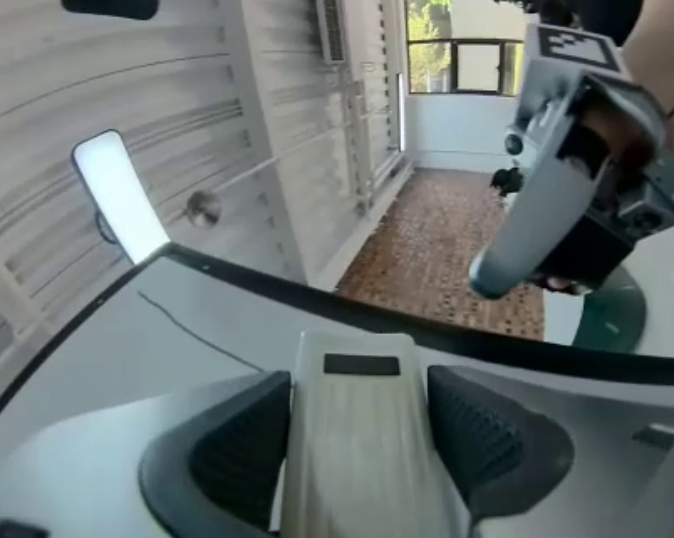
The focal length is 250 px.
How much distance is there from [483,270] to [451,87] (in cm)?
569.4

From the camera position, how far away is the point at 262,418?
0.261ft

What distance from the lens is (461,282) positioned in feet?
7.95

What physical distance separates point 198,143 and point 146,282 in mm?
1639

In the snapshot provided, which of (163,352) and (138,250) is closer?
(163,352)

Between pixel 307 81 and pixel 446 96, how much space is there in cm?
337.4

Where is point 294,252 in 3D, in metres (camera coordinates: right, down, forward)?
(-0.426, -0.163, 2.510)

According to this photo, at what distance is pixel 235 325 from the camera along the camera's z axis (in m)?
0.19

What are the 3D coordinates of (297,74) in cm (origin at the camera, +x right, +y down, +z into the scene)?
(-42.1, -186.4, 204.1)

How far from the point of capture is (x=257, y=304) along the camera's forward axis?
203 mm

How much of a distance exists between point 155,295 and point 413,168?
568.0 centimetres

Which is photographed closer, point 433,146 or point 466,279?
point 466,279

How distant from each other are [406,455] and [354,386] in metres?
0.03

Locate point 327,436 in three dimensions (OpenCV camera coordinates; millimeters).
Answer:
(-4, 59, 82)

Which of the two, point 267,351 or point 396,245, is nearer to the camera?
point 267,351

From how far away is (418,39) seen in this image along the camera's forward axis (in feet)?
11.80

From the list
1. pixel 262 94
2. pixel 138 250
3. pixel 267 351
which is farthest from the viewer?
pixel 262 94

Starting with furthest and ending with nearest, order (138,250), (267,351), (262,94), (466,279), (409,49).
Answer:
(409,49)
(466,279)
(262,94)
(138,250)
(267,351)

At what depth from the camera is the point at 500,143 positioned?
4.03 m

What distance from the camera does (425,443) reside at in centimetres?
7.9

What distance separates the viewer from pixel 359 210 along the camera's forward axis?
3.83 meters

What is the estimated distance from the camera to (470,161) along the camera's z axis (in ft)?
14.88

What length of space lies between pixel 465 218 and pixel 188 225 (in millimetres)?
3371
